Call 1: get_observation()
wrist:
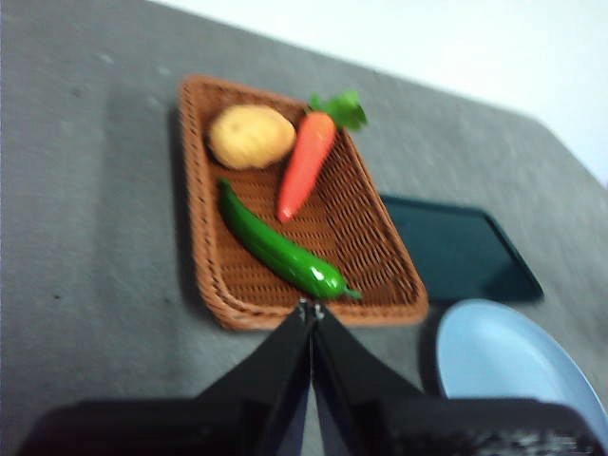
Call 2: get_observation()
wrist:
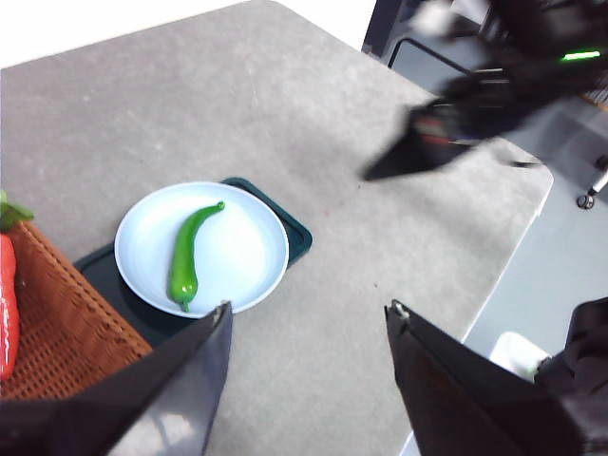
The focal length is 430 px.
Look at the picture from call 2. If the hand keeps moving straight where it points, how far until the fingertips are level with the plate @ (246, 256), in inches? Approximately 15.6 inches.
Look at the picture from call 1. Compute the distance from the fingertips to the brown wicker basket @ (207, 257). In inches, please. Approximately 7.0 inches.
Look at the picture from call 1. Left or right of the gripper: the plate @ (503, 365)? Right.
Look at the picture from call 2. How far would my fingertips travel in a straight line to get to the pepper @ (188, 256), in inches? Approximately 16.2 inches.
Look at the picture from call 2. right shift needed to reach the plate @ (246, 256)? No.
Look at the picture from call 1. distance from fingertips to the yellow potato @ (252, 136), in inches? Approximately 12.4 inches.
